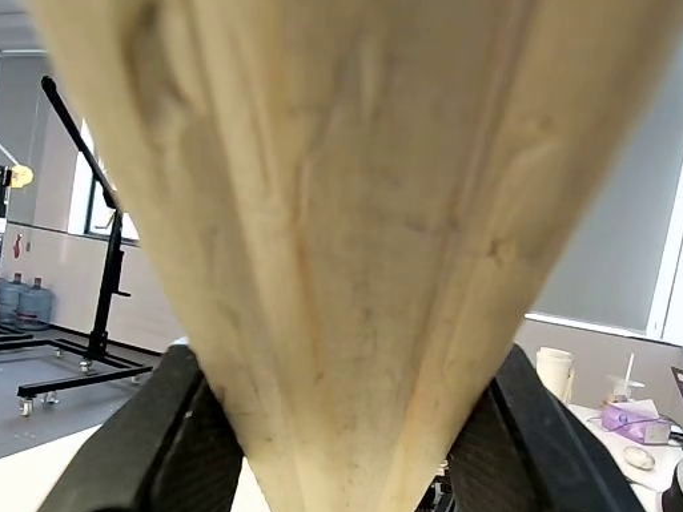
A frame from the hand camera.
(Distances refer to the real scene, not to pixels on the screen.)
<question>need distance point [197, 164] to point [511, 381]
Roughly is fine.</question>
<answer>approximately 6 cm</answer>
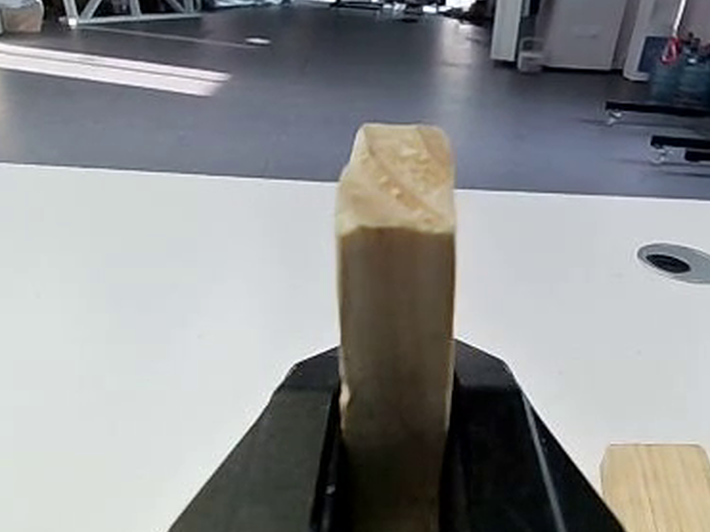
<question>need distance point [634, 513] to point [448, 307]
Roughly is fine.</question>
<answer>approximately 17 cm</answer>
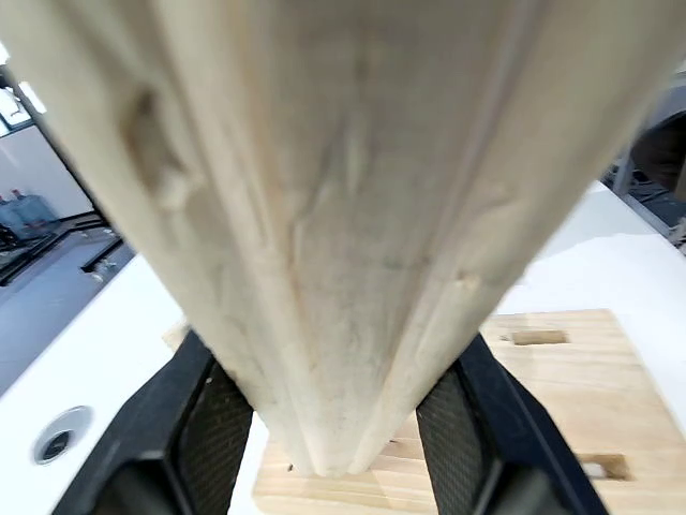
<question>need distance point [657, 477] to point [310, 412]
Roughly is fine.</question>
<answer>approximately 20 cm</answer>
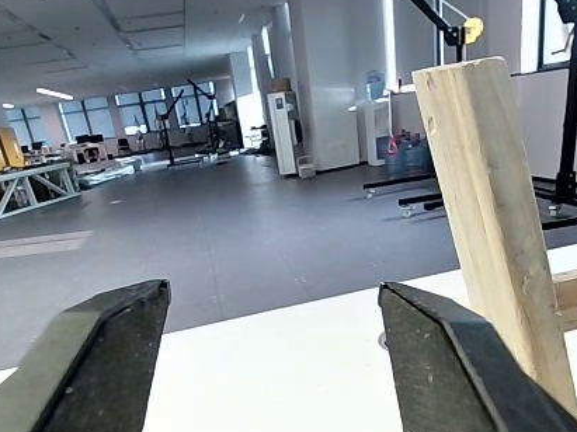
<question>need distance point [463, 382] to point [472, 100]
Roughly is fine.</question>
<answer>approximately 12 cm</answer>
